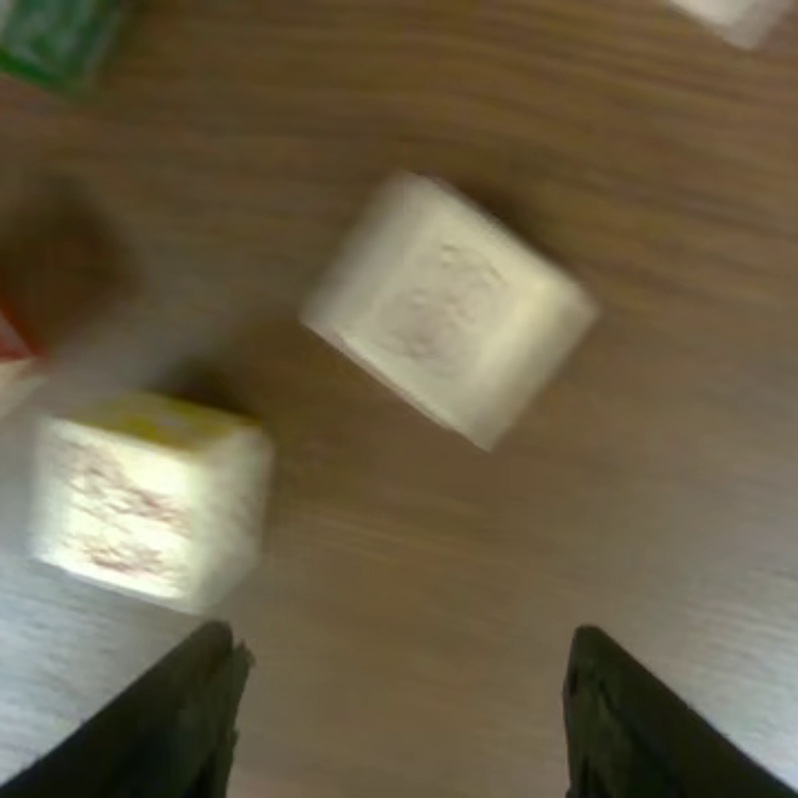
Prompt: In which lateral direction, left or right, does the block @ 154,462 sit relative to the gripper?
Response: left

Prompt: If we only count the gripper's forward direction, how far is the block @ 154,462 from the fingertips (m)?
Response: 0.046 metres

